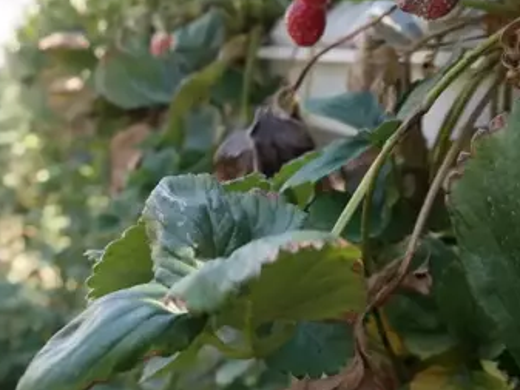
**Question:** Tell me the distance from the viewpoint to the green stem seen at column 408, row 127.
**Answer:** I'd estimate 53.5 centimetres.

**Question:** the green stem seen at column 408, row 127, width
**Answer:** Roughly 0.3 centimetres.

